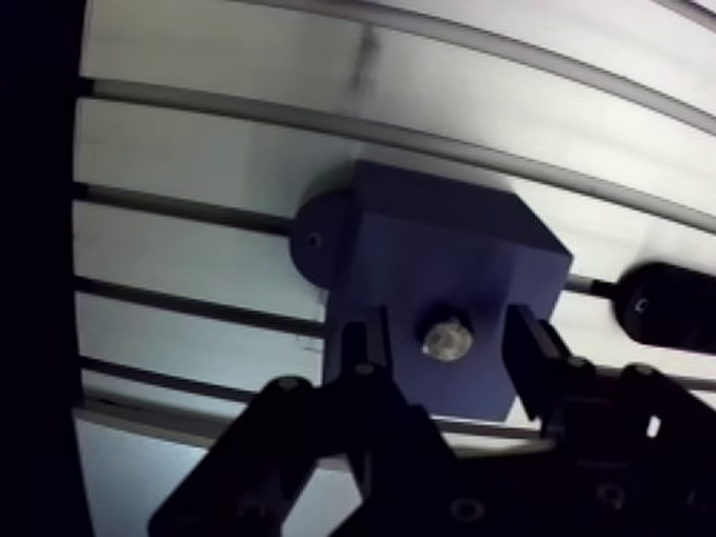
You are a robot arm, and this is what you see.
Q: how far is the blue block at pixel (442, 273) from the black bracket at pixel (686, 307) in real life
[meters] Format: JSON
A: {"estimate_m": 0.166}
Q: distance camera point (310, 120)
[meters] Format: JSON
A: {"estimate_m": 0.231}
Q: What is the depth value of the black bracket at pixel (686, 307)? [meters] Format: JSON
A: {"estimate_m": 0.254}
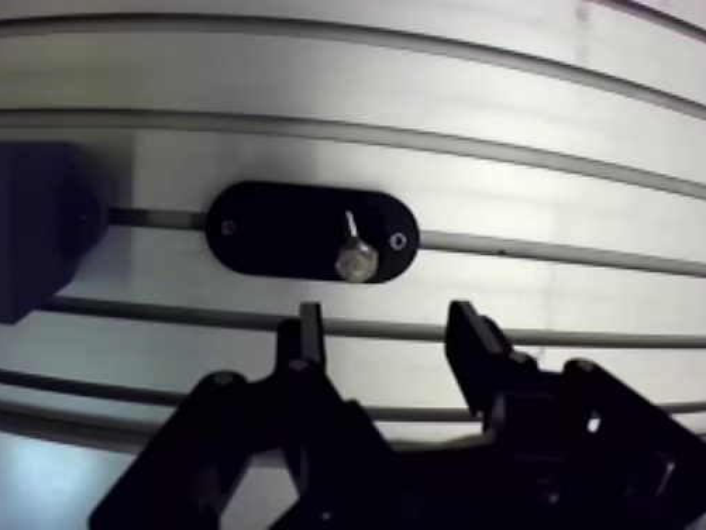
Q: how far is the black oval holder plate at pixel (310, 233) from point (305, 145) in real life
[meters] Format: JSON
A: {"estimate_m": 0.043}
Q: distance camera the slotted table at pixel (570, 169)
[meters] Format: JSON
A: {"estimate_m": 0.284}
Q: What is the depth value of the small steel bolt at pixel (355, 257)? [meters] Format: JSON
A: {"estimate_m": 0.219}
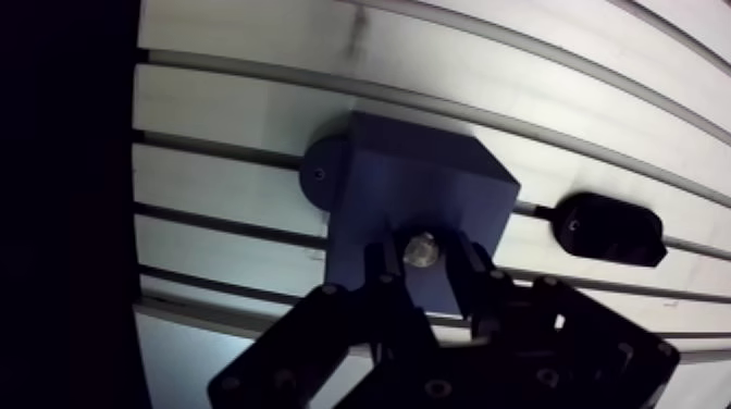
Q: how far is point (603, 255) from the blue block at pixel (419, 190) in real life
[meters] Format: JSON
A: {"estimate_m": 0.158}
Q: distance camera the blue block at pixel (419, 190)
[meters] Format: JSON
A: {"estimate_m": 0.168}
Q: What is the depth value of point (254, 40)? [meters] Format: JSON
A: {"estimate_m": 0.207}
